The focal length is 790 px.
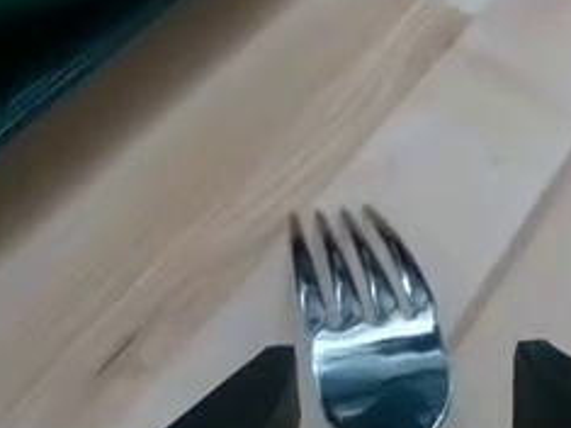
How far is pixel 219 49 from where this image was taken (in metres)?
0.216

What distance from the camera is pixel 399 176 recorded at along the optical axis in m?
0.196

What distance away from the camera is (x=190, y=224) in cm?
18.4

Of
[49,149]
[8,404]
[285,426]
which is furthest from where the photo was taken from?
[49,149]

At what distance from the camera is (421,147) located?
20.2 centimetres

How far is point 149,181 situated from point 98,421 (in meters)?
0.060

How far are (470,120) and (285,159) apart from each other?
0.051m

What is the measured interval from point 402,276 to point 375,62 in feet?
0.255

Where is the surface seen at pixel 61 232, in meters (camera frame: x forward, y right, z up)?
(0.181, -0.050, -0.004)

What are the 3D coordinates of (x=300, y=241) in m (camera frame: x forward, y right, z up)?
(0.178, 0.004, -0.006)

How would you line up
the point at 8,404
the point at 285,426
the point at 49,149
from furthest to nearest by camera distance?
the point at 49,149, the point at 8,404, the point at 285,426

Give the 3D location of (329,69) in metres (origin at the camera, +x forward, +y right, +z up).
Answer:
(0.215, 0.012, 0.039)

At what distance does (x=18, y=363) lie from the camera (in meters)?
0.163

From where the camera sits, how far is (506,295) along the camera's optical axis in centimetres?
17.9

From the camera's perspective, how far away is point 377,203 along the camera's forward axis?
0.626ft

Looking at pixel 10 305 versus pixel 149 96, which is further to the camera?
pixel 149 96

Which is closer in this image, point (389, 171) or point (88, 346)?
point (88, 346)

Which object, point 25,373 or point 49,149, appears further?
point 49,149

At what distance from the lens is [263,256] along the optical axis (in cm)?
18.1

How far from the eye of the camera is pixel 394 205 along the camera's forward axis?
0.191 metres

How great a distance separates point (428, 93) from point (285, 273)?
0.227ft

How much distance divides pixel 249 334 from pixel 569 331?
0.072 metres

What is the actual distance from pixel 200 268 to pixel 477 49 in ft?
0.344
